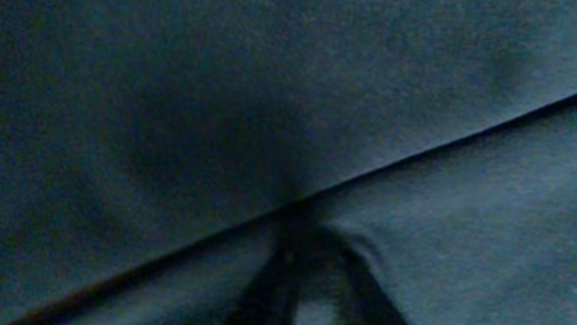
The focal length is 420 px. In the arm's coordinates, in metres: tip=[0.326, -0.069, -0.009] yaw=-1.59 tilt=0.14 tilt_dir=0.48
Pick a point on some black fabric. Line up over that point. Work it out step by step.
Black fabric: at (264, 126)
Spot straight below the gripper: (313, 271)
Error right in the image ~ -0.011 m
Error up in the image ~ 0.034 m
Image right, in the arm's axes = (cos(yaw), sin(yaw)) = (cos(-1.59), sin(-1.59)) = (-0.019, -1.000)
Image up, in the arm's axes = (-sin(yaw), cos(yaw)) = (1.000, -0.019)
Move = error right * image right + error up * image up = -0.011 * (-0.019, -1.000) + 0.034 * (1.000, -0.019) = (0.034, 0.010) m
Goal = tip + move = (0.326, -0.069) + (0.034, 0.010) = (0.360, -0.059) m
Distance to move = sqrt(0.034**2 + 0.010**2) = 0.035 m
Lined up before moving (within 0.02 m)? 0.035 >= 0.02, so no
